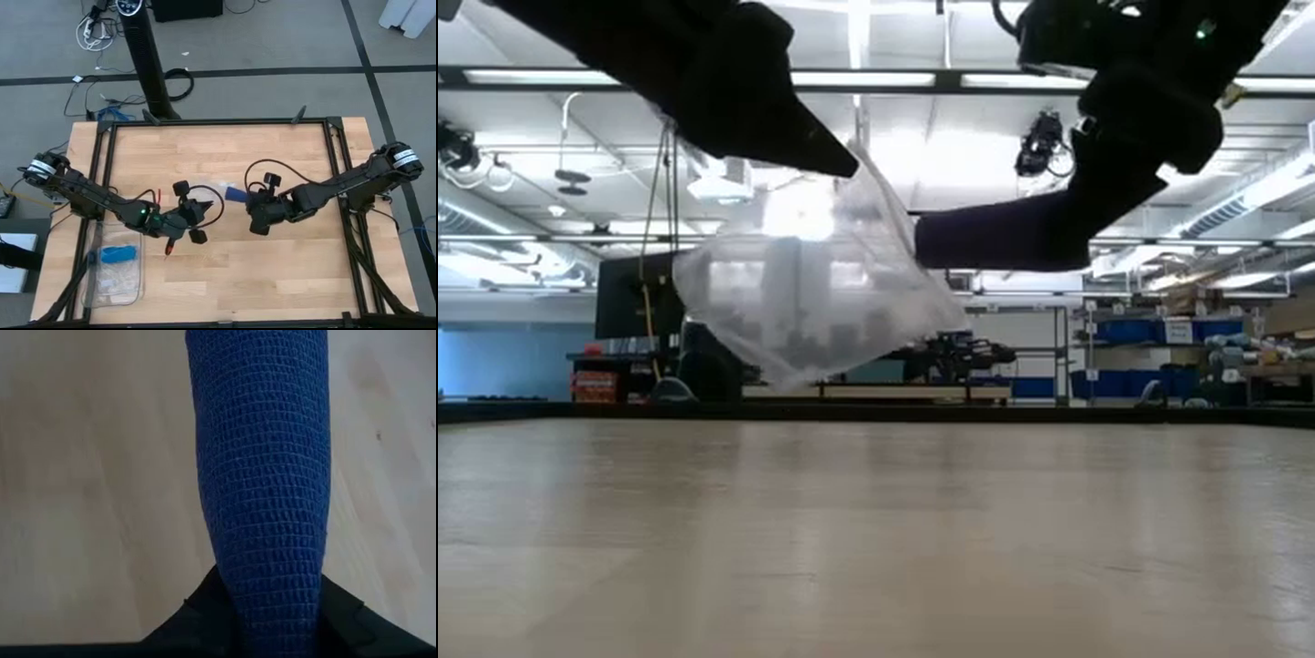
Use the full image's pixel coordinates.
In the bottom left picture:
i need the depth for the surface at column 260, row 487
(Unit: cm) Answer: I'd say 7.4 cm.
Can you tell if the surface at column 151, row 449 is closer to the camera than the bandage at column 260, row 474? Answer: no
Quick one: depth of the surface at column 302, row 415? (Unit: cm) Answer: 8.2 cm from the camera.
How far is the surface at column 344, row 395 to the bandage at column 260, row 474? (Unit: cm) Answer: Just about 26.9 cm.
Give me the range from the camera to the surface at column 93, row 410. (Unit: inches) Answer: Around 9.2 in.
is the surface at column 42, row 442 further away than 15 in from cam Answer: no
